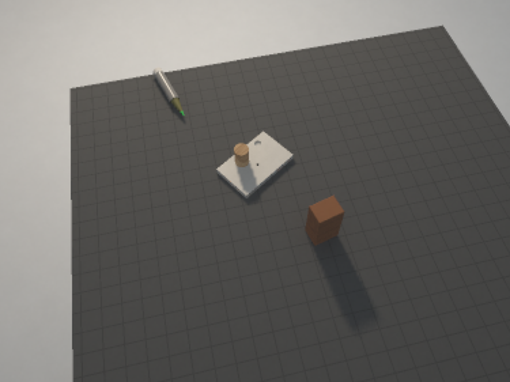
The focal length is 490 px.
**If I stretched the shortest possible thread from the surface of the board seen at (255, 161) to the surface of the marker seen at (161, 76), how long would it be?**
~0.12 meters

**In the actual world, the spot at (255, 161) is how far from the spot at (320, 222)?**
~0.18 meters

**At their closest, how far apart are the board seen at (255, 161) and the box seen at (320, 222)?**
~0.10 meters

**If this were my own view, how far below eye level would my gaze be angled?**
~60°

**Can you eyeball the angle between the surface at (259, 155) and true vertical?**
~90°

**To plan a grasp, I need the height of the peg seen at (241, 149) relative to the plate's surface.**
~0.04 meters

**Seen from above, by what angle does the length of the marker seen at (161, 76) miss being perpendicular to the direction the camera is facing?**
~61°

